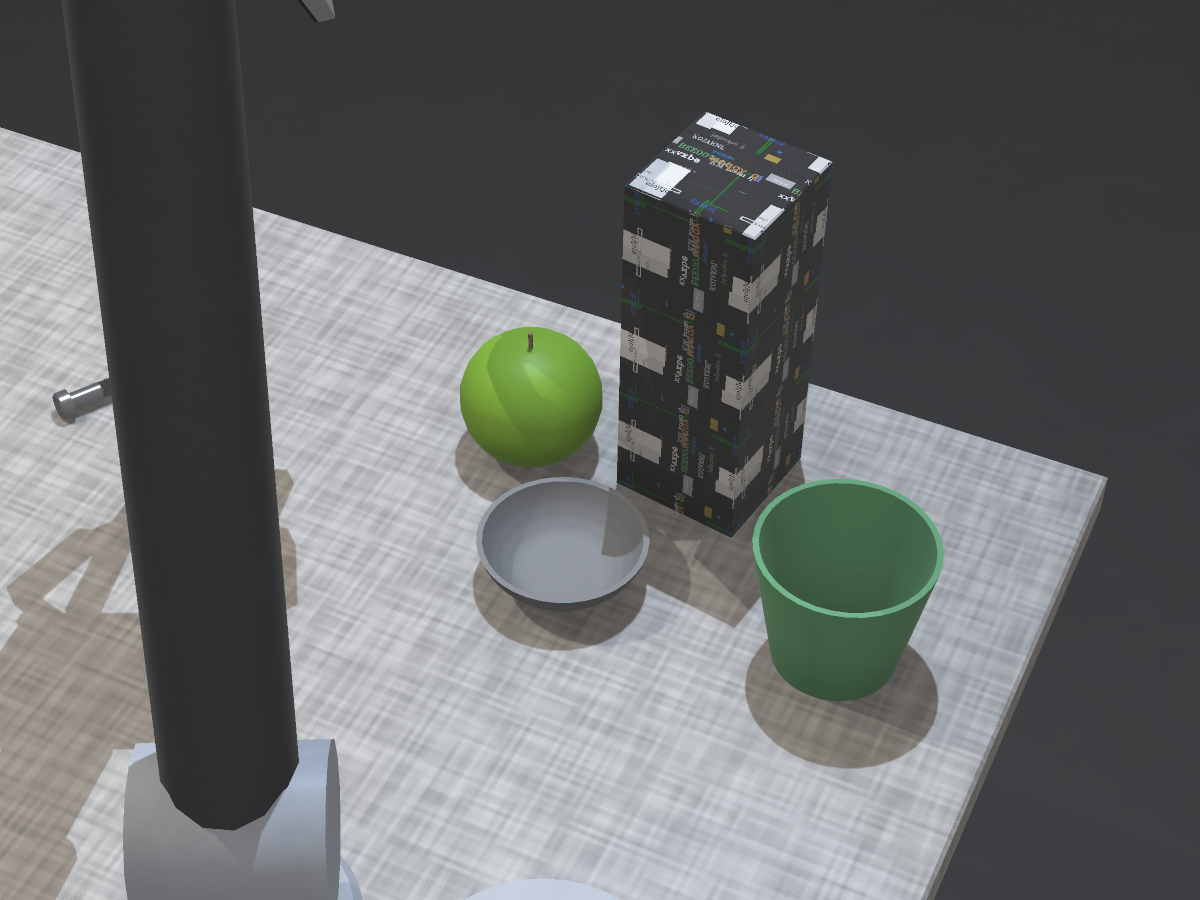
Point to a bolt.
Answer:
[80, 398]

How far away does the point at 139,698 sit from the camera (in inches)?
42.12

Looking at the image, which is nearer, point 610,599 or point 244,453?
point 244,453

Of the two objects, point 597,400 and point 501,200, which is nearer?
point 597,400

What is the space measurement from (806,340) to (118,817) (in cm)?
41.2

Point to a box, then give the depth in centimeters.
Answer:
(718,319), 105.8 centimeters

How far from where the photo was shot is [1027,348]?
7.512 feet

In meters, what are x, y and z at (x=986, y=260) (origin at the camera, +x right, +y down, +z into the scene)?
(0.419, -0.205, 2.392)

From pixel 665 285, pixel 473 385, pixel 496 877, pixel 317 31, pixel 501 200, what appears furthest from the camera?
pixel 317 31

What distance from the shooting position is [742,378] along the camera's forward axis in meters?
1.07

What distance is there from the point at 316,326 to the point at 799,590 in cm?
34.0

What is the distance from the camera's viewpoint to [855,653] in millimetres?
1038

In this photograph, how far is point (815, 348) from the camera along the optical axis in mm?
2285

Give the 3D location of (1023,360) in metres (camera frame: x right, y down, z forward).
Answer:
(0.437, -0.092, 2.276)

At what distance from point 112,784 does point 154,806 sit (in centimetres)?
17.4

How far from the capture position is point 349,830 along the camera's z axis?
1.02 meters

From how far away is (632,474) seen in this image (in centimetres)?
116.7

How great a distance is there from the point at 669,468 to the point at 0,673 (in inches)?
13.81

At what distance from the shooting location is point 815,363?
2.27 m
